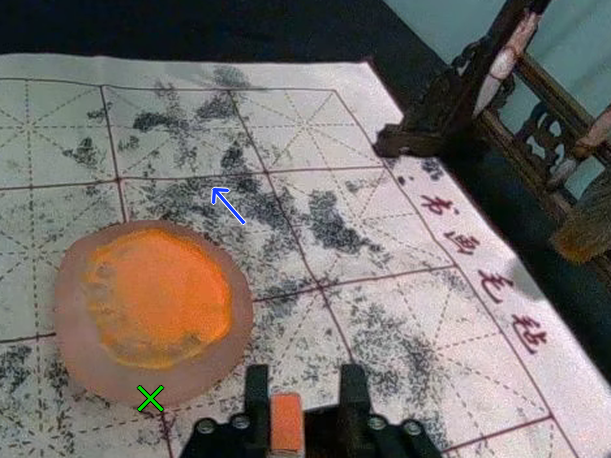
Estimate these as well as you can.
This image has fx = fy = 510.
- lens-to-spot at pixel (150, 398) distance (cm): 22.1
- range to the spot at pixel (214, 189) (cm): 32.9
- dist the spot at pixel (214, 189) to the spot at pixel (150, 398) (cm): 14.7
